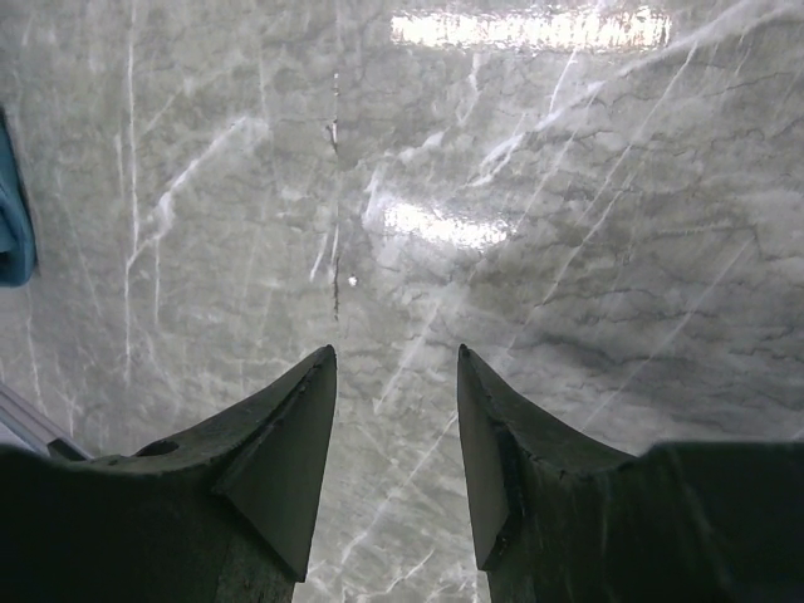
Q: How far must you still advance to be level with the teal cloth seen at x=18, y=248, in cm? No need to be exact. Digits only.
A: 17
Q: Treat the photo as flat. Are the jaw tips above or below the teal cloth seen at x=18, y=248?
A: below
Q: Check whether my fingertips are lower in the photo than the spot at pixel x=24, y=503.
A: no
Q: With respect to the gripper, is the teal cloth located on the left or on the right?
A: left
